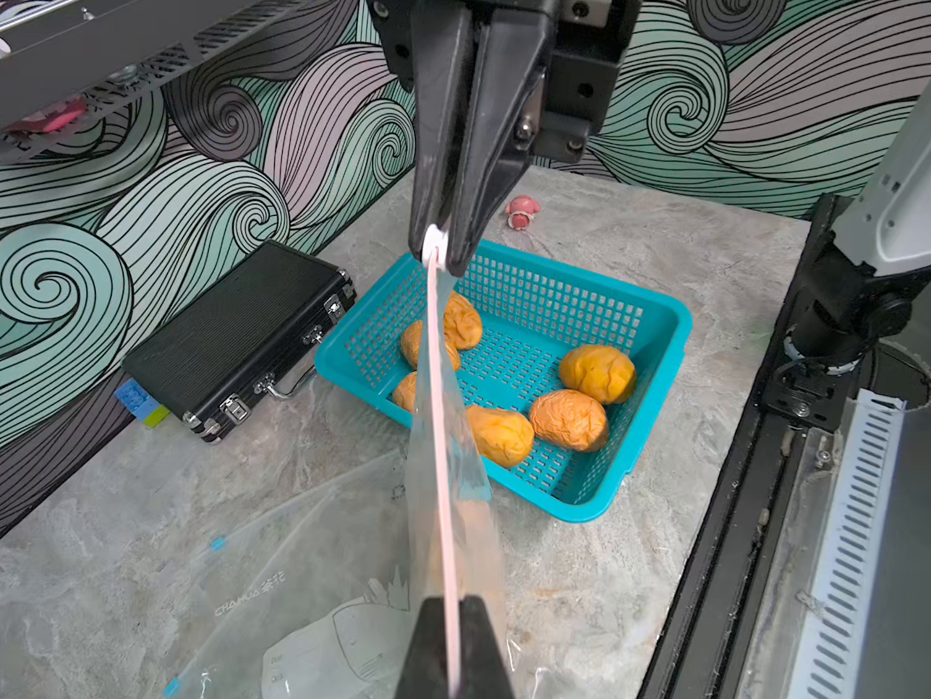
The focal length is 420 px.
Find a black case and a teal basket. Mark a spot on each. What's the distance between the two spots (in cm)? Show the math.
Black case: pixel (255, 321), depth ≈ 60.5 cm
Teal basket: pixel (548, 306), depth ≈ 53.6 cm
Gap in the image plane ≈ 40.9 cm
Depth gap = 60.5 − 53.6 = 6.9 cm
Distance = √(gap in the image plane² + depth gap²) = √(40.9² + 6.9²) = 41.5 cm
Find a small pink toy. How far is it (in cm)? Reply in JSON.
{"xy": [518, 216], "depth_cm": 71.1}
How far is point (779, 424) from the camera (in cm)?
45.7
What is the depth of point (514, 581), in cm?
41.7
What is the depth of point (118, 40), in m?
0.39
